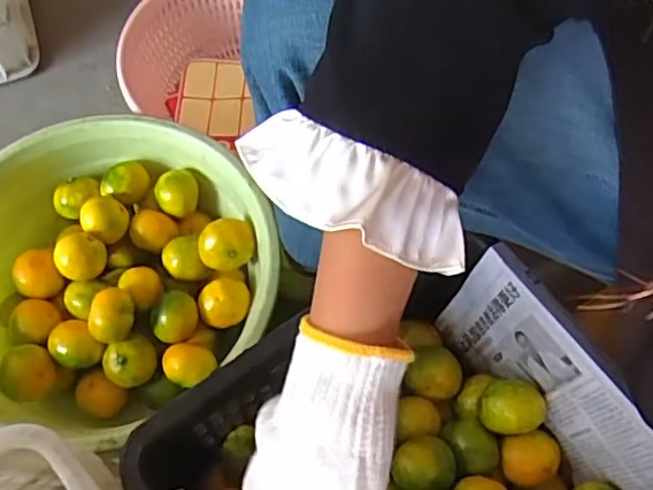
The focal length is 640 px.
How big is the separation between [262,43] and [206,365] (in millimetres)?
395

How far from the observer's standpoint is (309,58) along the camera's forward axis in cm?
35.7

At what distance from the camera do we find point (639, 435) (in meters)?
0.487

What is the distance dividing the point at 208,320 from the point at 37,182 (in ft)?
0.885

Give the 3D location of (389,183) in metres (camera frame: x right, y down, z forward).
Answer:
(0.027, -0.027, 0.278)

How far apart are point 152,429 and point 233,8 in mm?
660

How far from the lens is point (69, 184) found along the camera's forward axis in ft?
2.446

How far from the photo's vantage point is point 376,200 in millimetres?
270

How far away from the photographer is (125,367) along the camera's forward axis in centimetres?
67.2

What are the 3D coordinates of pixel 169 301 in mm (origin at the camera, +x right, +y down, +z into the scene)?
(-170, 61, 686)

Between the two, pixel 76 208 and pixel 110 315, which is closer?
pixel 110 315

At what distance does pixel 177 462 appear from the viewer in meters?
0.597

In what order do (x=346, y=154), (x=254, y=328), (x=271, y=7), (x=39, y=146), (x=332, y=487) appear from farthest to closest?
(x=39, y=146)
(x=254, y=328)
(x=271, y=7)
(x=346, y=154)
(x=332, y=487)

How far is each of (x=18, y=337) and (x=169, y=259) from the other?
179 mm

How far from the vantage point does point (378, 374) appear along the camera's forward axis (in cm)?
26.8

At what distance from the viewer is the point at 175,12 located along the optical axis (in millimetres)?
879

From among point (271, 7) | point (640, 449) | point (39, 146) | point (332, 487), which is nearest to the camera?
point (332, 487)

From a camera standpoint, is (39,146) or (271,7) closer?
(271,7)

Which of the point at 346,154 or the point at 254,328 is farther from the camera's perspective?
the point at 254,328

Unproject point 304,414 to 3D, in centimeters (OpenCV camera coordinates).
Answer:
(-1.0, 7.1, 27.0)

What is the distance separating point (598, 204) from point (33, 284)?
579mm

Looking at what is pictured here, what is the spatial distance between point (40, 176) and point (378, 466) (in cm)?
63.0

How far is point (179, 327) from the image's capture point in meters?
0.688
